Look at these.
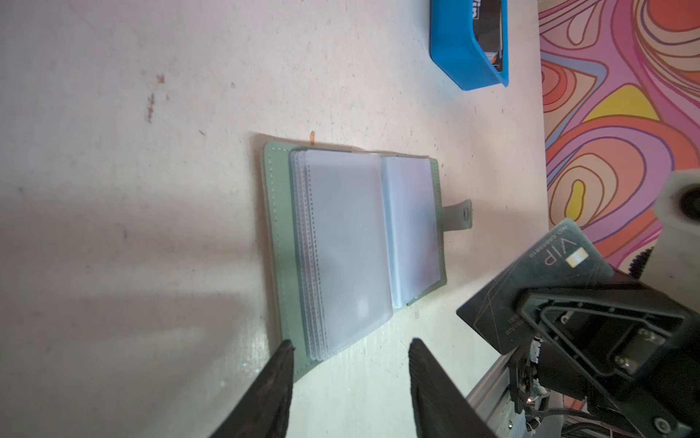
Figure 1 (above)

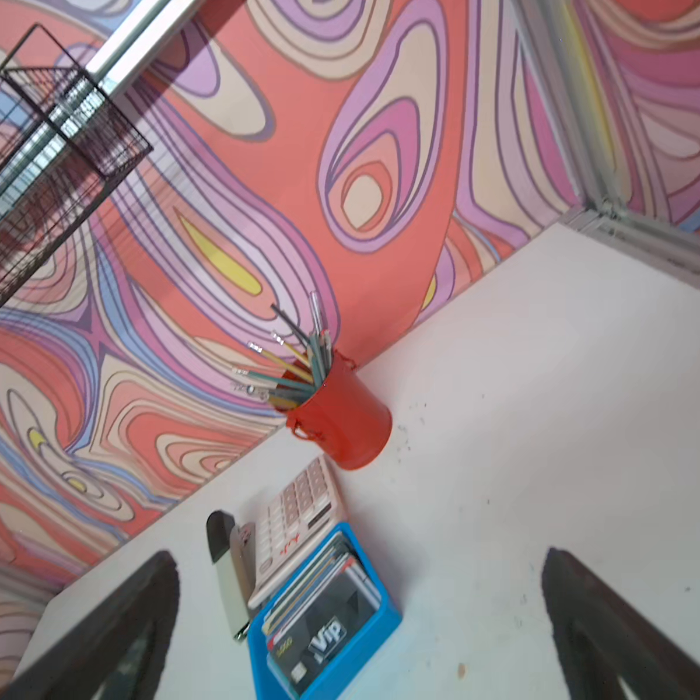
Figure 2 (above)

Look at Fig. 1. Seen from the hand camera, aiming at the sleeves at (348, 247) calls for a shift up.
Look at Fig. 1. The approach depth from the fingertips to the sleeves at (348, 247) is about 5.1 cm.
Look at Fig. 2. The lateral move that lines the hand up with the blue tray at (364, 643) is 0.9 cm to the right.
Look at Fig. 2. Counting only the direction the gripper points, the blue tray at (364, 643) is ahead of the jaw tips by 11.5 cm.
